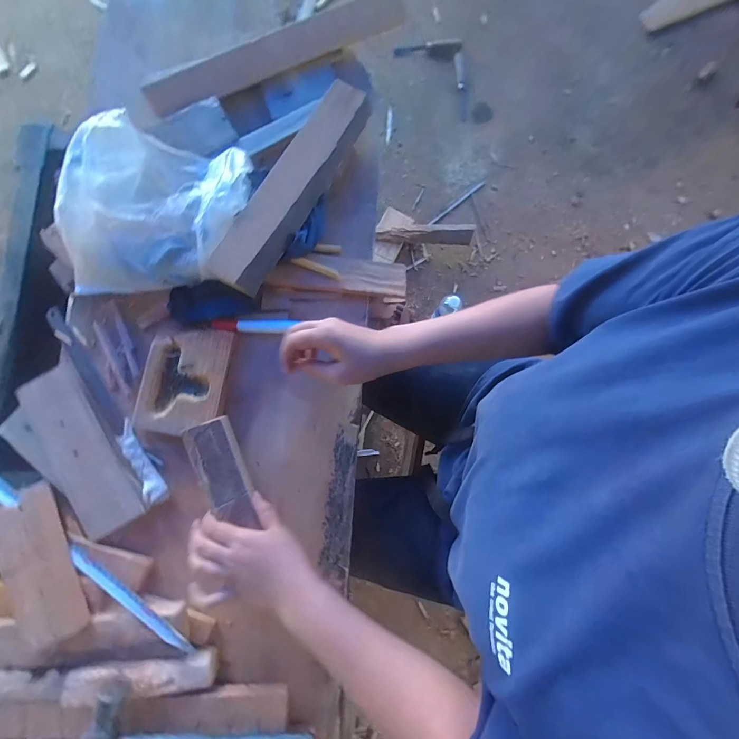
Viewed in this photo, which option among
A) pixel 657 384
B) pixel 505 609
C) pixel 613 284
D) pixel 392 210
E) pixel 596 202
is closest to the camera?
pixel 657 384

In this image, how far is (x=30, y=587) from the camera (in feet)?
1.286

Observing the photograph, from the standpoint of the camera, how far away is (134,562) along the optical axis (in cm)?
43.1

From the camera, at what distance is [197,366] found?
1.498 ft

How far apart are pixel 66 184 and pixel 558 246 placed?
1.408m

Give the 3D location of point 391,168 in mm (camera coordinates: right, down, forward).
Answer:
(82, -750, 1284)

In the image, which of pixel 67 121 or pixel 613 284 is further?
pixel 67 121

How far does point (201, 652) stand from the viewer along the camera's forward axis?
41.2 cm

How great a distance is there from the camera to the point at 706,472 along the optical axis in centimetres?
16.3

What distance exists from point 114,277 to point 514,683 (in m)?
0.582

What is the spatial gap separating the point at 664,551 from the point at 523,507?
80 mm

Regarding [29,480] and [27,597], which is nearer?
[27,597]

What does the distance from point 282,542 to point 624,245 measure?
161.6 cm

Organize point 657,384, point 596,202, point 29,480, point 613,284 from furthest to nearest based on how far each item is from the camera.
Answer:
point 596,202 → point 29,480 → point 613,284 → point 657,384

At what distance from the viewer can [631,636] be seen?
0.167 m

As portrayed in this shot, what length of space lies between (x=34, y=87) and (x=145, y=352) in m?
1.857

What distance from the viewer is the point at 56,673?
0.405m

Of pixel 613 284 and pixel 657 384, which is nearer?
pixel 657 384

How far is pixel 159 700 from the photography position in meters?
0.397

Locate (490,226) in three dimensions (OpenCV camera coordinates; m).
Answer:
(0.439, -0.520, 1.255)

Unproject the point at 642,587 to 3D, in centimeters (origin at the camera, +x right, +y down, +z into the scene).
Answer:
(13.3, 10.6, 16.8)

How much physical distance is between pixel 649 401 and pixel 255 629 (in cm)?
50.1

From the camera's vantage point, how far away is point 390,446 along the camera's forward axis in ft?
3.760
